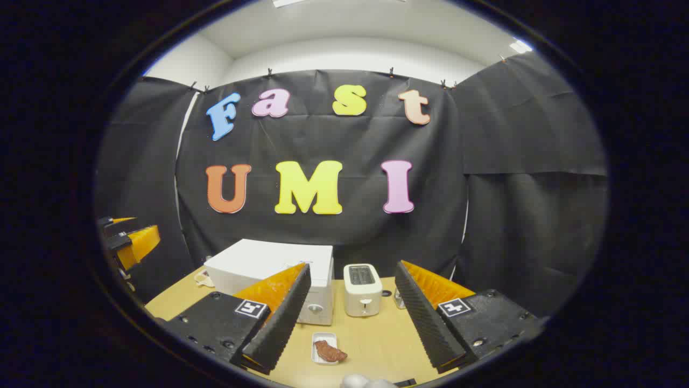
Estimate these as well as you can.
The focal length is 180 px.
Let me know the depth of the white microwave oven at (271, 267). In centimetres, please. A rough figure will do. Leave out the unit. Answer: 46
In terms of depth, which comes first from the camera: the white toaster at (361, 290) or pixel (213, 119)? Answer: white toaster at (361, 290)
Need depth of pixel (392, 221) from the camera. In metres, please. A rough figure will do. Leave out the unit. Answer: 0.91
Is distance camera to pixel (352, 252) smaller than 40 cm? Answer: no
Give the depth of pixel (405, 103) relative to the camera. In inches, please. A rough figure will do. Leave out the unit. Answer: 34
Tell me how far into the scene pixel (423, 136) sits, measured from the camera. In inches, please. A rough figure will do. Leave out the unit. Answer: 35
